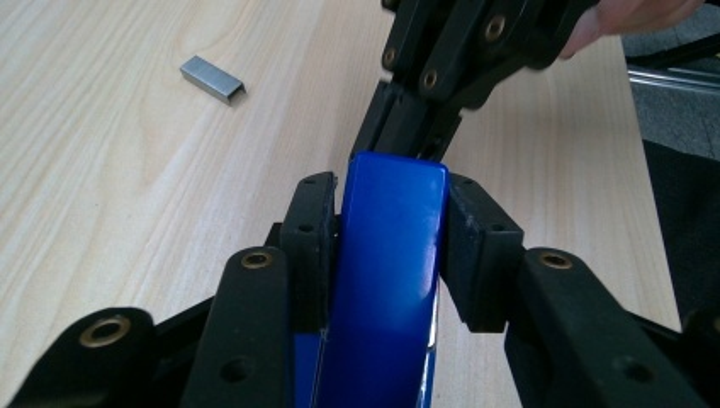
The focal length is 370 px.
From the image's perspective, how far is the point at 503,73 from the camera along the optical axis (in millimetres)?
95

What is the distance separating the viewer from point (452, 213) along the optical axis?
0.083m

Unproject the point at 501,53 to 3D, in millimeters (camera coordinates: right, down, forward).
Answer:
(34, -36, 88)

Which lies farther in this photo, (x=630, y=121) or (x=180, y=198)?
(x=630, y=121)

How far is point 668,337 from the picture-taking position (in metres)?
0.063

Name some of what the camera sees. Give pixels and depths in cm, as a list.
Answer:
- blue stapler (386, 281): 7.3 cm

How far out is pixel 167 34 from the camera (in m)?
0.222

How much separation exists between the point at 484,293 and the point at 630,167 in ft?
0.527

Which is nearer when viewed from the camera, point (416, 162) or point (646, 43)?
point (416, 162)

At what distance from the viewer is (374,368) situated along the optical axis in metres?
0.072

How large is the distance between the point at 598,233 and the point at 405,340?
140 millimetres

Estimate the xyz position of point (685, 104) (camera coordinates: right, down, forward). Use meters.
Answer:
(0.887, -0.272, 0.999)

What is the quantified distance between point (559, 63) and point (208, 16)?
0.217 m

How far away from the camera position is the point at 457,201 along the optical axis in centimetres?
8.2

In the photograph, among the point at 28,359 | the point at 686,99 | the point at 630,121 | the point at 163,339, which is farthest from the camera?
the point at 686,99

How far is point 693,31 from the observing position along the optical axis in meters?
1.081

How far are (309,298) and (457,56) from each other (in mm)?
72

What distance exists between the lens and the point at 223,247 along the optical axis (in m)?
0.162
